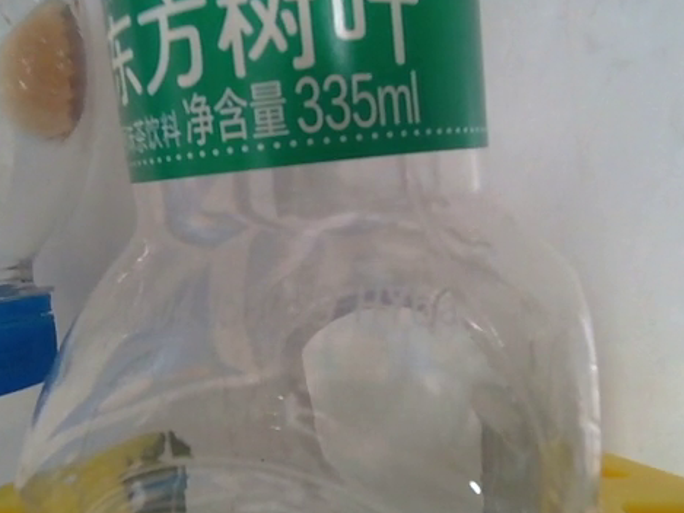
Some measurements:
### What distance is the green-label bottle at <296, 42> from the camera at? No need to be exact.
The depth is 3 in.

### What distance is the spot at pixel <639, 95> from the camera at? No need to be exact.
The depth is 4 in.

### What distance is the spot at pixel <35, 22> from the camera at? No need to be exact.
The depth is 5 in.

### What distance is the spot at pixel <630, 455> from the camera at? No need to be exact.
The depth is 4 in.

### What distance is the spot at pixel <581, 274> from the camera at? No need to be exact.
The depth is 4 in.

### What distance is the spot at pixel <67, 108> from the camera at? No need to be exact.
The depth is 5 in.

